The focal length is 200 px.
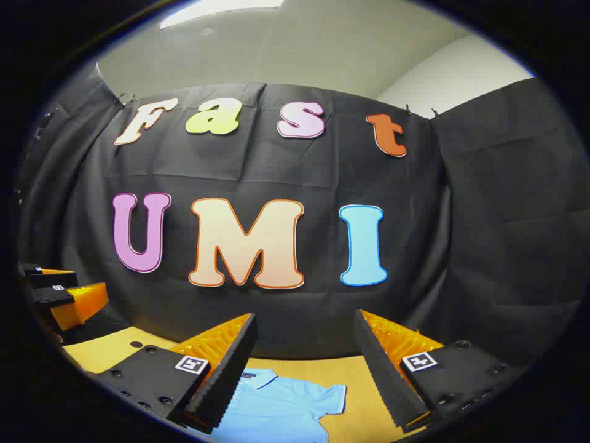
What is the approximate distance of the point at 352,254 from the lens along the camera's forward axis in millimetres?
604

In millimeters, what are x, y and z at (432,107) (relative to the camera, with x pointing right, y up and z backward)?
(1156, 1136, -1094)

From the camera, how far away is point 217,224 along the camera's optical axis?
55.2 cm

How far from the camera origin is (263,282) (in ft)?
1.768

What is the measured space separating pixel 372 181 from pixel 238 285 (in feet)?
2.094

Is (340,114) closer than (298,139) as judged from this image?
No

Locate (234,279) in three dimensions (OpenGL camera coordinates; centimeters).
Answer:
(-17.6, -18.5, -52.5)

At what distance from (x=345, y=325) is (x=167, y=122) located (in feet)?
3.905

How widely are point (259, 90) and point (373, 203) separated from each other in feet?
2.816

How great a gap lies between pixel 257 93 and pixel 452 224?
120.4cm

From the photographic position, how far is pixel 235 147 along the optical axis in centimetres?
67.9

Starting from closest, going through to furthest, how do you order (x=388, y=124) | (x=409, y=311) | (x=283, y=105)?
(x=409, y=311)
(x=283, y=105)
(x=388, y=124)

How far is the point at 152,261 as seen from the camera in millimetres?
474

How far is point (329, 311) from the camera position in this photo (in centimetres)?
54.9

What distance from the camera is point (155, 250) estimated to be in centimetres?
47.9

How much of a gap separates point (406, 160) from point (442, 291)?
720 millimetres

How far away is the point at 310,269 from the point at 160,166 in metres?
0.706

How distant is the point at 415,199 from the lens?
722 millimetres

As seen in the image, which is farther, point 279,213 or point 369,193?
point 369,193

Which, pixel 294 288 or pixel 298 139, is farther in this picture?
pixel 298 139

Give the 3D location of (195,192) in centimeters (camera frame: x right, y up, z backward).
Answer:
(-33.1, 10.8, -58.6)

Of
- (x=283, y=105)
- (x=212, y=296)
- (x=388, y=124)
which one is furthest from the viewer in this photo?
(x=388, y=124)

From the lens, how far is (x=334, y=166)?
2.353 feet
